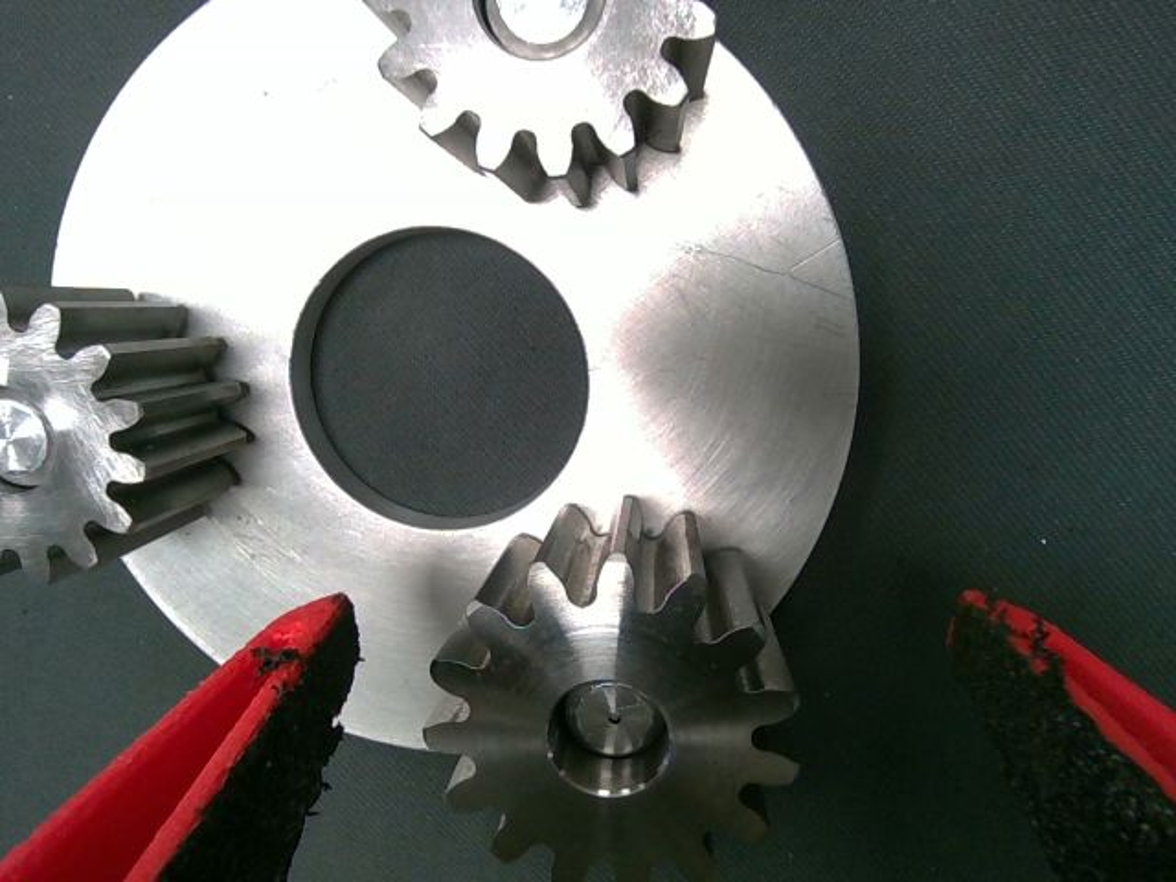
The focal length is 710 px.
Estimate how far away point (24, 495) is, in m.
0.10
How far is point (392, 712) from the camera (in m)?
0.13
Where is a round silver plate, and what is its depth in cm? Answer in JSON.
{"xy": [254, 155], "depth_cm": 11.3}
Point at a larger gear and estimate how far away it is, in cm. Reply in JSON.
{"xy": [614, 671], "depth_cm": 9.4}
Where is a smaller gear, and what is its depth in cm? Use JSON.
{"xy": [116, 436], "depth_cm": 9.6}
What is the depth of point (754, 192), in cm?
11.0
